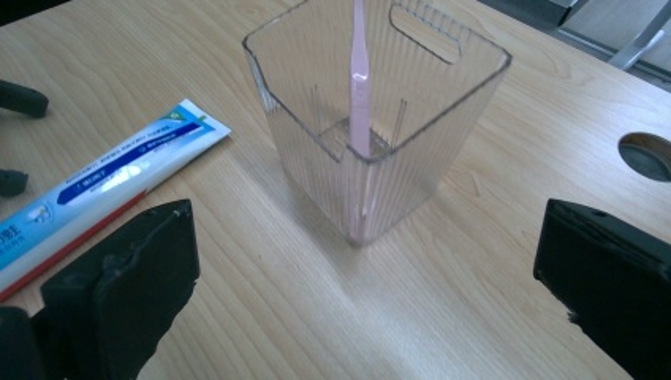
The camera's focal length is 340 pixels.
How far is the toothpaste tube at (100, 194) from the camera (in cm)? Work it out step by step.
Real span ≈ 3.8 cm
Endpoints: (83, 170), (116, 216)
Span in the image = sqrt((116 - 83)^2 + (216 - 170)^2) = 57 px
Distance from the camera = focal length * real span / span in the image = 340 * 3.8 / 57 = 22.7 cm
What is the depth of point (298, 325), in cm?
20.7
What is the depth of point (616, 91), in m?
0.308
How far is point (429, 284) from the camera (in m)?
0.219
